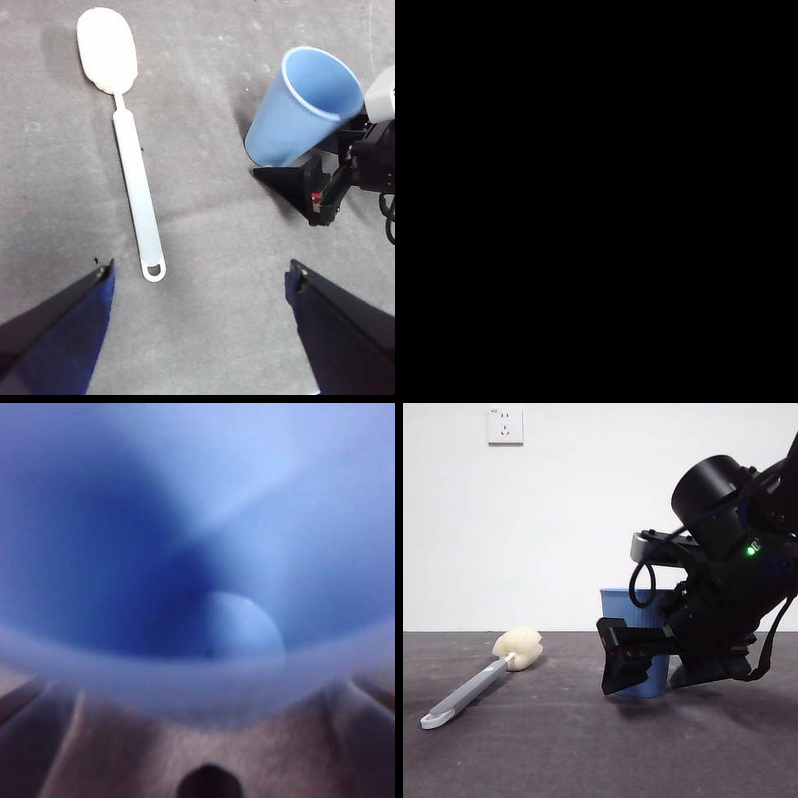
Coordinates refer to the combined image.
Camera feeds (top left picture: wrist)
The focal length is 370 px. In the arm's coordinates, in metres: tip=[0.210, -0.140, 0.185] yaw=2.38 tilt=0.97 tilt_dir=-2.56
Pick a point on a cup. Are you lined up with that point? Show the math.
Cup: at (302, 106)
Spot straight below the gripper: (127, 361)
Gap right in the picture ≈ 0.108 m
Gap up in the picture ≈ 0.183 m
Picture right, in the arm's axes = (cos(yaw), sin(yaw)) = (cos(2.38), sin(2.38)) = (-0.724, 0.690)
Picture up, in the arm's axes = (-sin(yaw), cos(yaw)) = (-0.690, -0.724)
Move = gap right · picture right + gap up · picture up = 0.108 · (-0.724, 0.690) + 0.183 · (-0.690, -0.724) = (-0.204, -0.058) m
Goal = tip + move = (0.210, -0.140) + (-0.204, -0.058) = (0.006, -0.198) m
Distance to move = √((-0.204)² + (-0.058)²) = 0.212 m
Lined up (within 0.02 m)? 0.212 ≥ 0.02, so no
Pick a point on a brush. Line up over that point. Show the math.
Brush: at (134, 189)
Spot straight below the gripper: (127, 361)
Gap right in the picture ≈ -0.013 m
Gap up in the picture ≈ 0.133 m
Picture right, in the arm's axes = (cos(yaw), sin(yaw)) = (cos(2.38), sin(2.38)) = (-0.724, 0.690)
Picture up, in the arm's axes = (-sin(yaw), cos(yaw)) = (-0.690, -0.724)
Move = gap right · picture right + gap up · picture up = -0.013 · (-0.724, 0.690) + 0.133 · (-0.690, -0.724) = (-0.082, -0.105) m
Goal = tip + move = (0.210, -0.140) + (-0.082, -0.105) = (0.128, -0.245) m
Distance to move = √((-0.082)² + (-0.105)²) = 0.133 m
Already lined up (within 0.02 m)? 0.133 ≥ 0.02, so no
